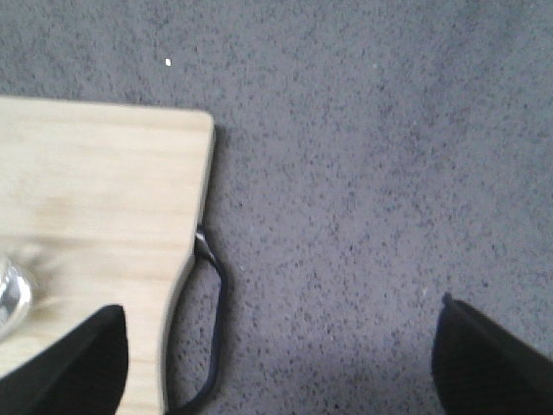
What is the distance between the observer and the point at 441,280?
0.270m

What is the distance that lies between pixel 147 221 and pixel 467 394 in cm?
19.7

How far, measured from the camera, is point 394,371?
9.58 inches

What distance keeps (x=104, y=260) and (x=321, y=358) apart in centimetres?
12.2

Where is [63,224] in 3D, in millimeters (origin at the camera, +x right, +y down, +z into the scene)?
(-113, 9, 260)

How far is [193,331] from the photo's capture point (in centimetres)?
25.0

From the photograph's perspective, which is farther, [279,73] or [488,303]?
[279,73]

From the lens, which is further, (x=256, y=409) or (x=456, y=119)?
(x=456, y=119)

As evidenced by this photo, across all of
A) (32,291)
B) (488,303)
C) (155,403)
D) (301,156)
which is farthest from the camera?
(301,156)

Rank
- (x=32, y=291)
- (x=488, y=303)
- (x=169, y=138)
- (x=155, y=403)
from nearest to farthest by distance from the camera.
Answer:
(x=155, y=403) → (x=32, y=291) → (x=488, y=303) → (x=169, y=138)

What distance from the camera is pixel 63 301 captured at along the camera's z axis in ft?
0.777

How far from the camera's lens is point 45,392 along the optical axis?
79mm

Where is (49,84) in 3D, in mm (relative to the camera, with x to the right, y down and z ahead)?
(-156, -84, 338)

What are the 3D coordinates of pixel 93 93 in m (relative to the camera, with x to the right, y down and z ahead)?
(-0.125, -0.078, 0.335)

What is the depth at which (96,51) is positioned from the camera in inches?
14.07

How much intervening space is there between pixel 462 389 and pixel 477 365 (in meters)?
0.010

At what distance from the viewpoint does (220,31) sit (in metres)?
0.375

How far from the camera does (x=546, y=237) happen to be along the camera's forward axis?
288mm

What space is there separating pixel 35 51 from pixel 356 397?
12.57 inches

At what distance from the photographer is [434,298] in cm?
26.5

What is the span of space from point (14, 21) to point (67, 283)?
0.240 m

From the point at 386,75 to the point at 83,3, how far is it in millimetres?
244

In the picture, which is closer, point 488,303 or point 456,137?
point 488,303
